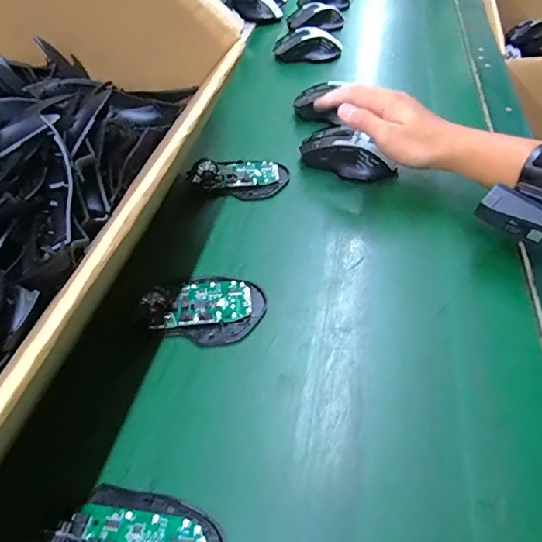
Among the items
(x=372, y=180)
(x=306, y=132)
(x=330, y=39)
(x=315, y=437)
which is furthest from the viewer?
(x=330, y=39)

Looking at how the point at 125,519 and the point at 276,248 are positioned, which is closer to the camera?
the point at 125,519

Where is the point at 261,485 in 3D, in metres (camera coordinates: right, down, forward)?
(-0.006, 0.144, 0.298)

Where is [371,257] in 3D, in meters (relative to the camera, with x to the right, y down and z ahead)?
(0.100, -0.013, 0.440)

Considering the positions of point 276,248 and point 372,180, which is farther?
point 372,180

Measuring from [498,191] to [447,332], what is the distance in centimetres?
13.6

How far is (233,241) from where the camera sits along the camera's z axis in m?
0.450

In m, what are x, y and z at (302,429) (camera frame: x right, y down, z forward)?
(0.023, 0.117, 0.326)

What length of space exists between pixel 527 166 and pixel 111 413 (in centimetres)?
49.0

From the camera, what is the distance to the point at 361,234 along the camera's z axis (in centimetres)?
46.6

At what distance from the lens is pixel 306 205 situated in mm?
498

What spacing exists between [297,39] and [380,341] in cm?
58.7

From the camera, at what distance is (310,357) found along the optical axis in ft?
1.194

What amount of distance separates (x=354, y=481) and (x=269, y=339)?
12.8cm

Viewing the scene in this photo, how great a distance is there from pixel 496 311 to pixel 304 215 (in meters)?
0.212

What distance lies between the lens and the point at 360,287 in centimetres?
41.3

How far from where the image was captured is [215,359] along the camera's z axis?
366mm

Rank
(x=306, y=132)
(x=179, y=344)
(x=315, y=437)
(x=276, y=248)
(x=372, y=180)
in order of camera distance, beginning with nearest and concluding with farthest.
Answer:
(x=315, y=437), (x=179, y=344), (x=276, y=248), (x=372, y=180), (x=306, y=132)

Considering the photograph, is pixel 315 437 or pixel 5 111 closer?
pixel 315 437

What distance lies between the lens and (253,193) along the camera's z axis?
50.7cm

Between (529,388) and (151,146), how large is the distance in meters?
0.416

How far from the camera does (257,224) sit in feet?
1.553

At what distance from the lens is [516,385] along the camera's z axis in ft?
1.138
